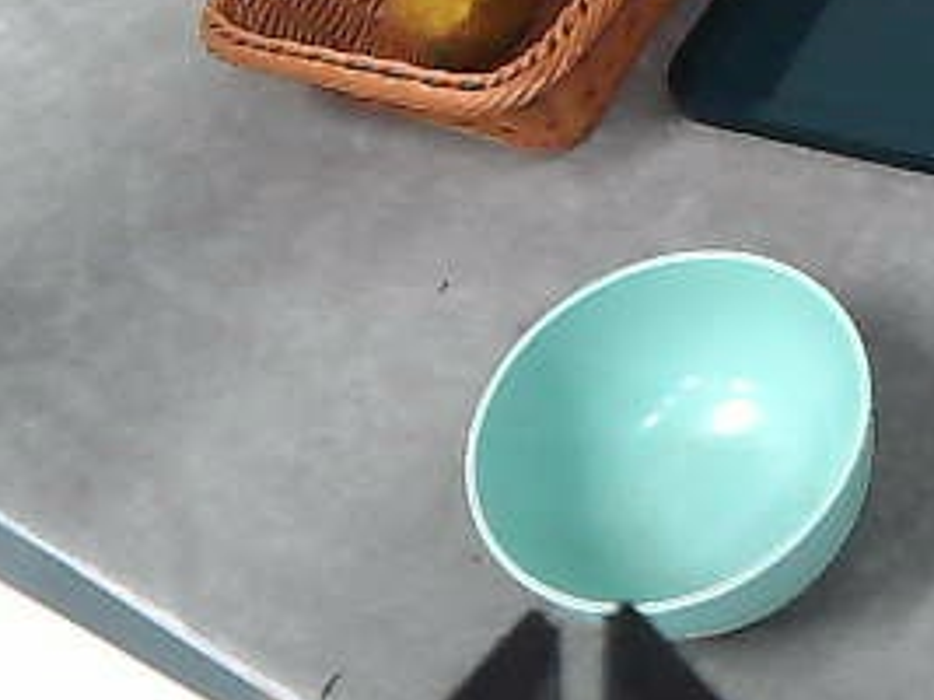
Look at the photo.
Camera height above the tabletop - 40.2 centimeters
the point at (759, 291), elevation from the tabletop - 4.3 centimeters
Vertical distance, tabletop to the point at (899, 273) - 0.0 centimeters
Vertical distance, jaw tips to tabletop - 29.6 centimeters
